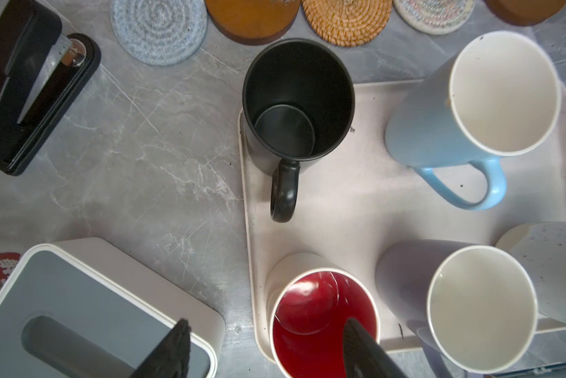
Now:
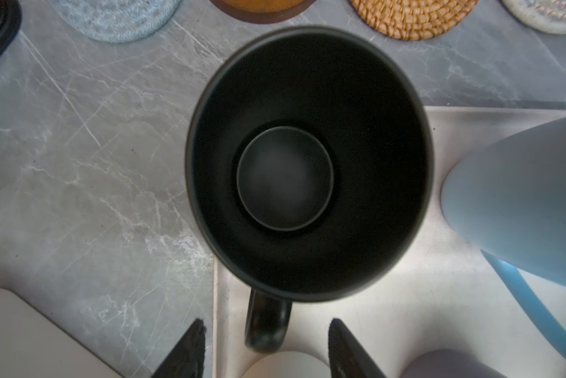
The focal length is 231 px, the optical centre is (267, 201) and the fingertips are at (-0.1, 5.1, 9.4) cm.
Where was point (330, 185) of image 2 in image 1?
[313, 137]
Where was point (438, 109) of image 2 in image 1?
[373, 84]
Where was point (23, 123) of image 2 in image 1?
[104, 122]
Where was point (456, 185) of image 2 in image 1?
[390, 128]
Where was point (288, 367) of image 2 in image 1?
[300, 265]
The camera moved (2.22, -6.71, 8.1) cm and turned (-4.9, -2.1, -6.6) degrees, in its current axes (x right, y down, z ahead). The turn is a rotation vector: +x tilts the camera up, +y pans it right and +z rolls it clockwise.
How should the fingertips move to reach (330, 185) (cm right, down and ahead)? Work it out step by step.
Match in image 1: (313, 137)
Lens distortion: small, but non-square pixels can throw off triangulation
Estimated depth ≈ 16.3 cm
Right of the camera = (x - centre x) * depth / focal length = (330 - 267) * 16.3 / 231 = 4.4 cm
Down from the camera = (y - centre y) * depth / focal length = (185 - 201) * 16.3 / 231 = -1.1 cm
From the fingertips = (right, down, depth) - fingertips = (4.4, -1.1, 16.3) - (-0.1, 5.1, 9.4) = (4.5, -6.2, 6.9) cm
Between the fingers? no
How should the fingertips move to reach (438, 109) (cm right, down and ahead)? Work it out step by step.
Match in image 1: (373, 84)
Lens distortion: small, but non-square pixels can throw off triangulation
Estimated depth ≈ 15.8 cm
Right of the camera ≈ 11.7 cm
Down from the camera ≈ -5.9 cm
From the fingertips = (right, down, depth) - fingertips = (11.7, -5.9, 15.8) - (-0.1, 5.1, 9.4) = (11.8, -11.0, 6.4) cm
Between the fingers? no
